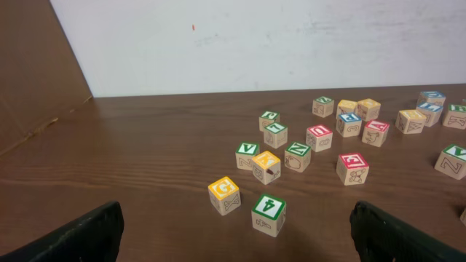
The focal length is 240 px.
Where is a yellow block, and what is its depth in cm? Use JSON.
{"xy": [264, 159], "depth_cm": 33.4}
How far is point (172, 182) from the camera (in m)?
0.358
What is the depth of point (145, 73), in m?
0.642
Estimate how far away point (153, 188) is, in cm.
35.2
